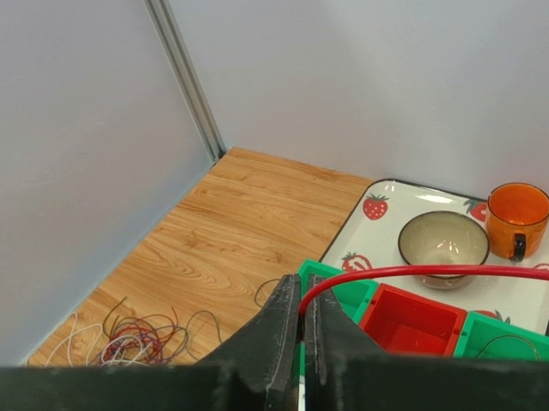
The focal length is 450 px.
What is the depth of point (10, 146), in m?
0.69
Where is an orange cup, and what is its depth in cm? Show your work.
Position in the image: (518, 215)
Opposite edges: (502, 257), (527, 183)
Size in the image = sqrt((527 - 502)^2 + (257 - 183)^2) = 78 px
Actual size ≈ 11.7 cm
Depth = focal length * actual size / size in the image = 450 * 11.7 / 78 = 67.5 cm
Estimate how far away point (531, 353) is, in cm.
54.0
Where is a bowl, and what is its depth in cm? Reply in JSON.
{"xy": [443, 239], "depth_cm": 70.6}
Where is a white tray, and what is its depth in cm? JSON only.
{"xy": [520, 299], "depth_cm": 64.5}
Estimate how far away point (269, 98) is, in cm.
87.1
